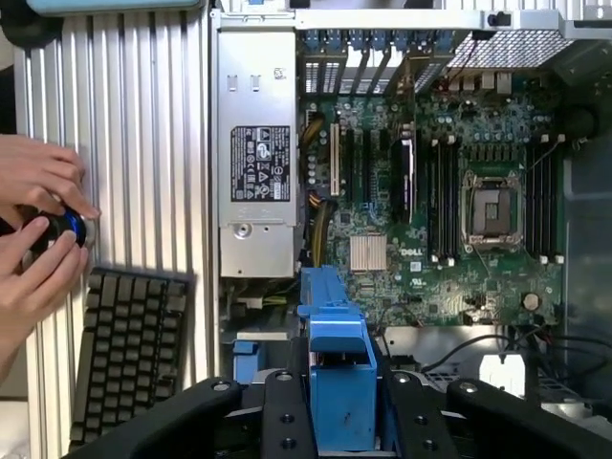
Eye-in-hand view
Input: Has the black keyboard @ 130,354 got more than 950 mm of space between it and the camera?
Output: no
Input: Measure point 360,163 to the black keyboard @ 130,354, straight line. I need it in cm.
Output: 36.8 cm
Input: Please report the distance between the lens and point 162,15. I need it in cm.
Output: 48.2 cm
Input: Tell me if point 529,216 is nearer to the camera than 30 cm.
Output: no
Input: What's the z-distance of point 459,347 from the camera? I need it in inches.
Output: 17.5 in
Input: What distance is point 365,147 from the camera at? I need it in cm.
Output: 46.1 cm
